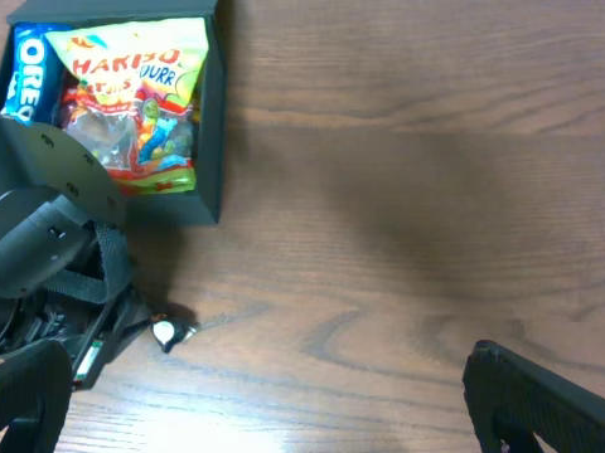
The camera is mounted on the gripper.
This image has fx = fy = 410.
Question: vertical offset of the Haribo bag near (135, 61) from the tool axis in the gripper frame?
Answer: 54 millimeters up

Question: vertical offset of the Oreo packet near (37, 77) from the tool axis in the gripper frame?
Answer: 41 millimeters up

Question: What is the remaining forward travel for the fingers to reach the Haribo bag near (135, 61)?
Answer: 308 millimeters

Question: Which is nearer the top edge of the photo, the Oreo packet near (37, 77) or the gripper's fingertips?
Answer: the Oreo packet near (37, 77)

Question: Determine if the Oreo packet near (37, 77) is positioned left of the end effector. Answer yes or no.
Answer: yes

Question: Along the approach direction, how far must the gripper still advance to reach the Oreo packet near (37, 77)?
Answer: 304 millimeters

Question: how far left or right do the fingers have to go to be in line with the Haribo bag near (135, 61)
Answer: 114 millimeters to the left

